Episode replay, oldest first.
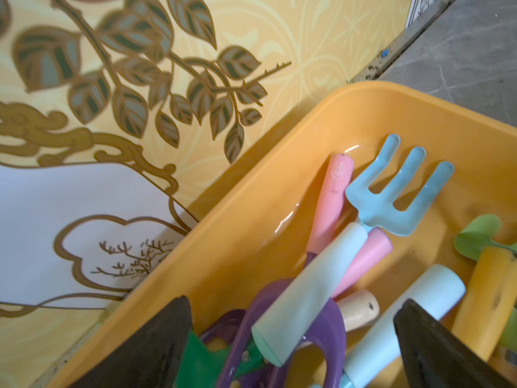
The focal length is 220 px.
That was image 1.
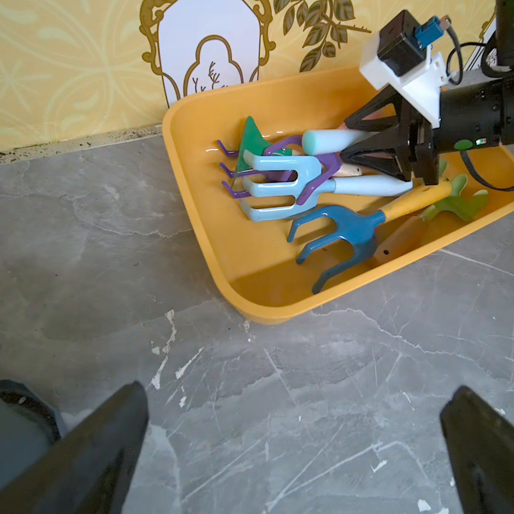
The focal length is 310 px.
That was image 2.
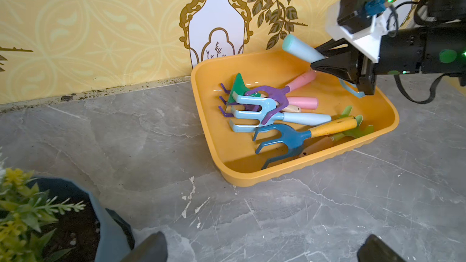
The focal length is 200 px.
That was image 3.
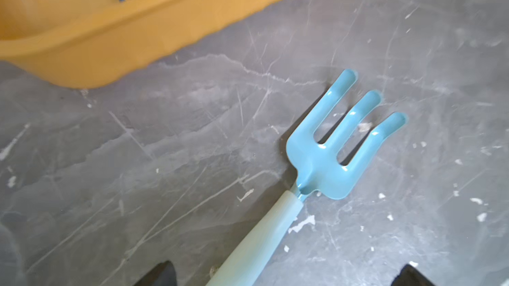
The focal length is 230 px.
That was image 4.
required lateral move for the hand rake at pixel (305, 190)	Right
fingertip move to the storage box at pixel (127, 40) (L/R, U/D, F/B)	Left by 10.0 cm, up by 7.9 cm, forward by 10.1 cm
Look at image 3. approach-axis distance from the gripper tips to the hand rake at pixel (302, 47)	26.2 cm
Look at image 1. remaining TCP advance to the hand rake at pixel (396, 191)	12.0 cm
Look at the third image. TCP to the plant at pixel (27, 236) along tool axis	3.1 cm
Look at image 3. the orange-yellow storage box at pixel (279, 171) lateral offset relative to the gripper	Right by 3.0 cm
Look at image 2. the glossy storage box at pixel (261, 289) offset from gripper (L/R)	Left by 2.7 cm
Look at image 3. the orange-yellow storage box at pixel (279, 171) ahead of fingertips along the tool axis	17.5 cm
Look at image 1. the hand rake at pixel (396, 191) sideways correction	Right by 10.2 cm
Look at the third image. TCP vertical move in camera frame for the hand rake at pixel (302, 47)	Up
